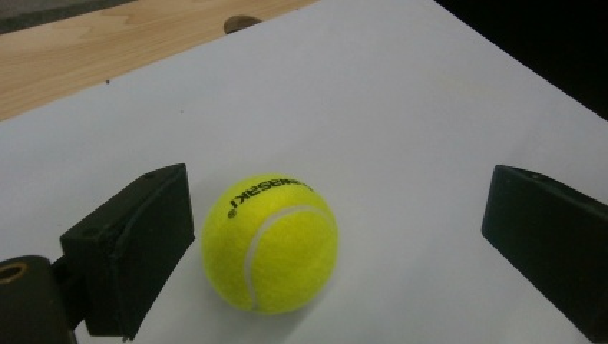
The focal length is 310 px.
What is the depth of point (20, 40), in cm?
24.5
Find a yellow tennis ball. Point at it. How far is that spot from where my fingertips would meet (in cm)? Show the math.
Where the fingertips would meet: pixel (331, 177), depth ~ 11.2 cm
Yellow tennis ball: pixel (270, 244), depth ~ 12.7 cm
Forward = object depth - fingertip depth = 12.7 - 11.2 = 1.5 cm
Right of the fingertips ~ -2.4 cm
Down from the fingertips ~ 2.7 cm
Straight-line distance = sqrt(forward**2 + right**2 + down**2) = sqrt(1.5**2 + (-2.4)**2 + 2.7**2) = 3.9 cm
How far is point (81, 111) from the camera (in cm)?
20.7
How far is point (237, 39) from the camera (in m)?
0.28
